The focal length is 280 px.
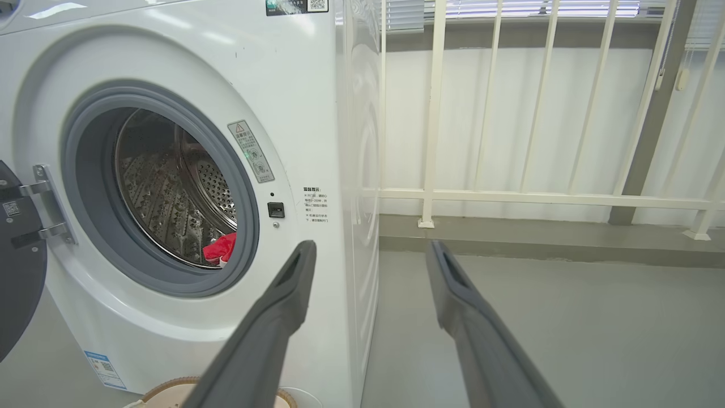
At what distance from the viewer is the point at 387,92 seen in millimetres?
1230

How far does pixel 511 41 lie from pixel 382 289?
3.625ft

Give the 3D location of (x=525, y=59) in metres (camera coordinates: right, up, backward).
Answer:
(0.662, 0.680, -1.097)

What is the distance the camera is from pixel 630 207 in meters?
1.25

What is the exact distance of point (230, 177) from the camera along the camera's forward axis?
0.38 metres

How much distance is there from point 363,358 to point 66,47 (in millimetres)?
711

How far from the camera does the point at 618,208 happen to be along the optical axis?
4.179 feet

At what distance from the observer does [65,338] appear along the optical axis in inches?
31.84

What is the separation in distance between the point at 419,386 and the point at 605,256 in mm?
1006

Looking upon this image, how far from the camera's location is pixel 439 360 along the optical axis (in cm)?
71.9

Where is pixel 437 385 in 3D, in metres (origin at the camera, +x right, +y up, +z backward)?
(0.180, -0.376, -0.655)

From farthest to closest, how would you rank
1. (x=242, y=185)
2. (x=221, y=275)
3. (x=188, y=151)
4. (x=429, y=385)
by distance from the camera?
(x=188, y=151) → (x=429, y=385) → (x=221, y=275) → (x=242, y=185)

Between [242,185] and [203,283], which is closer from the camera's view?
[242,185]

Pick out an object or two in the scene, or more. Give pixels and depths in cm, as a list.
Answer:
- white railing [430,113]: 111.1 cm
- clothes [221,248]: 50.5 cm

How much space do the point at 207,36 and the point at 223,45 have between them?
21 millimetres

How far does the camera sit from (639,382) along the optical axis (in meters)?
0.63

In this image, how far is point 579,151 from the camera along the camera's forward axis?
1103 millimetres
